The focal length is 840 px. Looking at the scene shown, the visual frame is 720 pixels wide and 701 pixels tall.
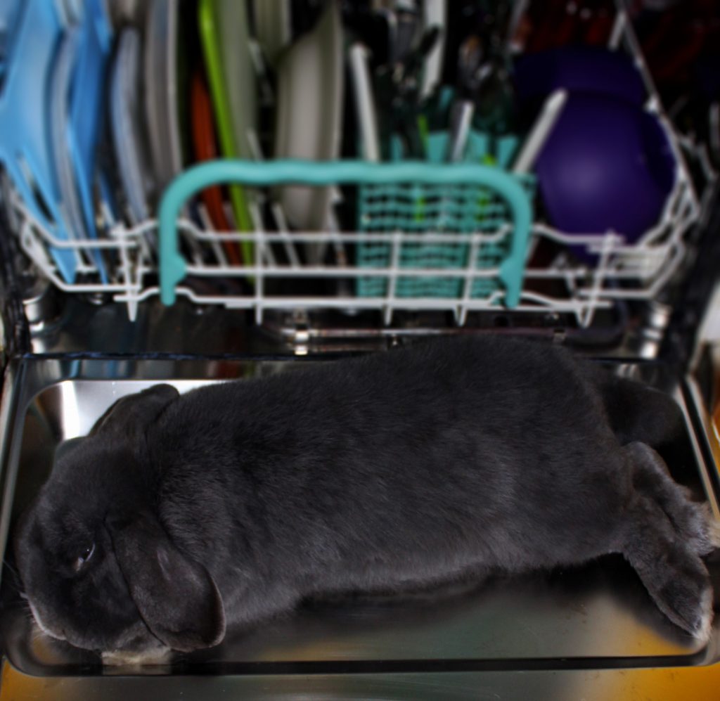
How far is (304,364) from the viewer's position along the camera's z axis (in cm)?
110

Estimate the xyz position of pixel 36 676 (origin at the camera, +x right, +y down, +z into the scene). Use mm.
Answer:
(-334, 336, 871)

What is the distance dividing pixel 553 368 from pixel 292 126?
0.41 m

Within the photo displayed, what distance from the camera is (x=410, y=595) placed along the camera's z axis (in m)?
0.96

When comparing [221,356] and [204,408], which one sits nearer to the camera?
[204,408]

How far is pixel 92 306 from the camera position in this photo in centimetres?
114

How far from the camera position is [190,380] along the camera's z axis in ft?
3.58

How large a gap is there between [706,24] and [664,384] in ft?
2.06

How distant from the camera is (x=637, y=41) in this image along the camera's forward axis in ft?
4.69

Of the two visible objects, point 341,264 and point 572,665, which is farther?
point 341,264

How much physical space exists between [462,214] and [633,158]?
0.23 m

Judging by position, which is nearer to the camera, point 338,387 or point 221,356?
point 338,387

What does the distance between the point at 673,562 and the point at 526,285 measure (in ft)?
1.38

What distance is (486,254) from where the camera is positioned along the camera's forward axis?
1029 millimetres

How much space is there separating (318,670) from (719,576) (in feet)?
1.57

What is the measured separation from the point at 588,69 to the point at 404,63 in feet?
0.79

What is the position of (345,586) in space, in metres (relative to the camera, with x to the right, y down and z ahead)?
(-0.02, 0.26, 0.93)

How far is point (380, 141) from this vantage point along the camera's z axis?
1042 mm

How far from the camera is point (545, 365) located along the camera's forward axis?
3.21 feet

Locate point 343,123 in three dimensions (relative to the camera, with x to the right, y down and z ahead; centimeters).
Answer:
(-2, -29, 106)

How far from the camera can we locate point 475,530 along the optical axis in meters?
0.90
